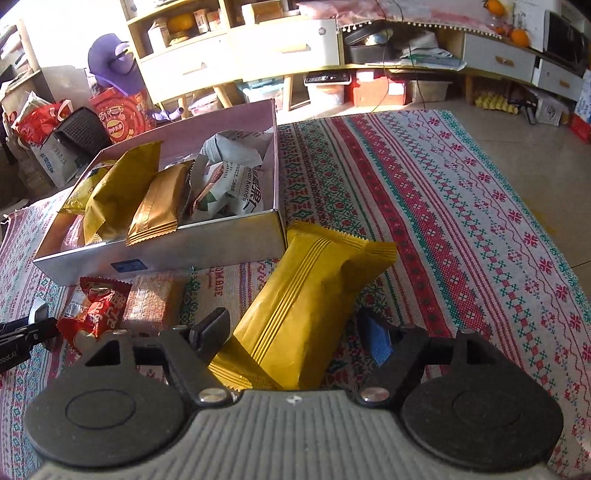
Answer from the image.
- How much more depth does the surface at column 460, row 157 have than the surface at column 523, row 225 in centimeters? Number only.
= 6.8
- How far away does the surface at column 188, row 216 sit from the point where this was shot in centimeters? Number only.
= 17.5
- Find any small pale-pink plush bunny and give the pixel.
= No small pale-pink plush bunny in view
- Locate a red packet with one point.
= column 96, row 310
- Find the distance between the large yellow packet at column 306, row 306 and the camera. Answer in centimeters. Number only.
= 11.8
